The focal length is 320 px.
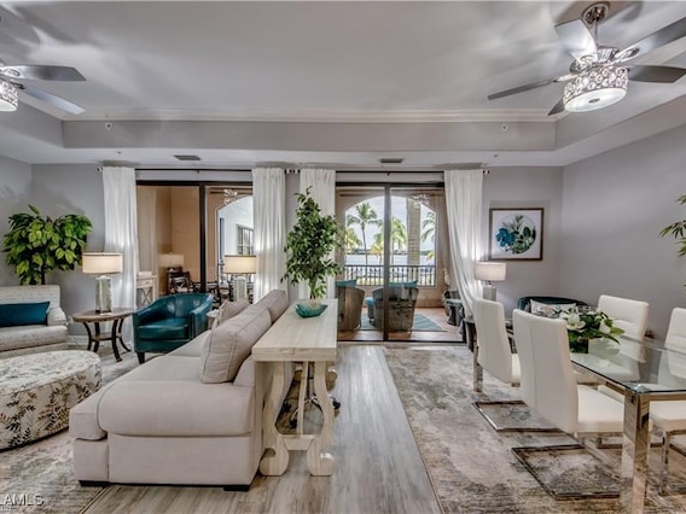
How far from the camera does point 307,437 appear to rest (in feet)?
6.79

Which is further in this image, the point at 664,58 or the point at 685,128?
the point at 685,128

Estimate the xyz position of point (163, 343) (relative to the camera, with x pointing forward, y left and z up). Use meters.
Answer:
(3.82, 2.10, -1.01)

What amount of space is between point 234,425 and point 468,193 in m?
4.12

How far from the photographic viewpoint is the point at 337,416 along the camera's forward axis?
276cm

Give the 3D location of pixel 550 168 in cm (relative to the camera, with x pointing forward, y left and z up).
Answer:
(466, -299, 128)

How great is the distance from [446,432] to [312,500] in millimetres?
1187

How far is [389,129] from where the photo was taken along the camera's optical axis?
3.84 m

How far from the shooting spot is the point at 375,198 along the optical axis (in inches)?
196

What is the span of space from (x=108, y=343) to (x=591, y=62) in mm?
6176

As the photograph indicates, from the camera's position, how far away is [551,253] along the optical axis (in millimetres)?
4735

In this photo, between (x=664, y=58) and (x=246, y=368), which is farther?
(x=664, y=58)

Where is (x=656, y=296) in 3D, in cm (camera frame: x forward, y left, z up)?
(333, -324, -41)

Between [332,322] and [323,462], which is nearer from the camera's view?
[323,462]

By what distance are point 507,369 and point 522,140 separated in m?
2.75

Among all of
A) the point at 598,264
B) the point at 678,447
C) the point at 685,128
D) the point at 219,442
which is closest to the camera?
the point at 219,442

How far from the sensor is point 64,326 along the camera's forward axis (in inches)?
152

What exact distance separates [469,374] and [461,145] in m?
2.67

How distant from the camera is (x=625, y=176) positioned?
368 centimetres

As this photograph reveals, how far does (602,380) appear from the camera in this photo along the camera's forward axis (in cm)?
182

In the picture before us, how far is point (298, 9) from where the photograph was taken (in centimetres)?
207

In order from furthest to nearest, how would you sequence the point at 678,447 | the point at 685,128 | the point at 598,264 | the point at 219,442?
the point at 598,264, the point at 685,128, the point at 678,447, the point at 219,442

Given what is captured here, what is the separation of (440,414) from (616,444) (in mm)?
1260
